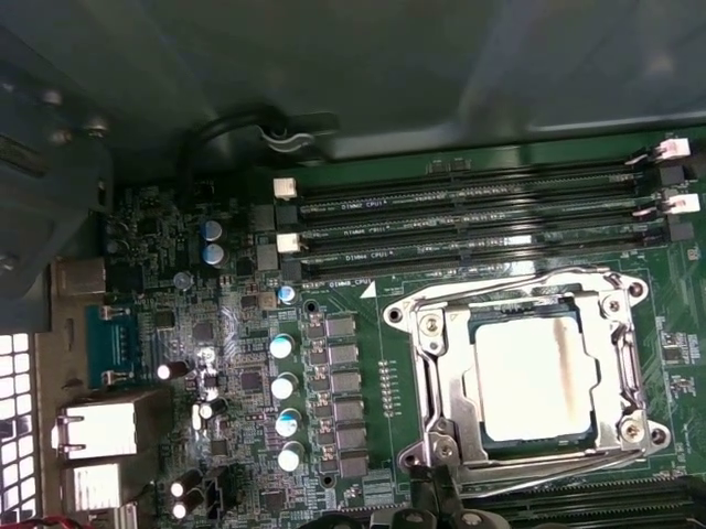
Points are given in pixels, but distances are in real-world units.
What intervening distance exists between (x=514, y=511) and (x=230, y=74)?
0.177 m

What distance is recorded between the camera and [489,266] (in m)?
0.170

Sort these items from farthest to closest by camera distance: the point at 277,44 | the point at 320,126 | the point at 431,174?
the point at 431,174 > the point at 320,126 > the point at 277,44

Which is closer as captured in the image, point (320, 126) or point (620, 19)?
point (620, 19)

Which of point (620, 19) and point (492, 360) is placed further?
point (492, 360)

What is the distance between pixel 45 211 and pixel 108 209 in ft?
0.091

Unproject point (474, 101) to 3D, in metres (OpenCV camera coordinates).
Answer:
(0.040, -0.055, 0.143)

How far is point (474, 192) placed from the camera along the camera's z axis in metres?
0.173

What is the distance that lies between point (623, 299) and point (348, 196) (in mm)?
113

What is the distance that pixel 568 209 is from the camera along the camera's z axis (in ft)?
0.561

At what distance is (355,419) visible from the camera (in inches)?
6.44

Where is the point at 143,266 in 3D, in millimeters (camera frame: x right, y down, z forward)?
(-84, -2, 174)

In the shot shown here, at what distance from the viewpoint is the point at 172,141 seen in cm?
14.5

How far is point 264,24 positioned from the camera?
3.79 inches

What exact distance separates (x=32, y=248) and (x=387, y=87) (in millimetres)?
108

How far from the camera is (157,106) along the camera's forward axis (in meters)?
0.123

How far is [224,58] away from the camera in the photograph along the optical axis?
0.107 m
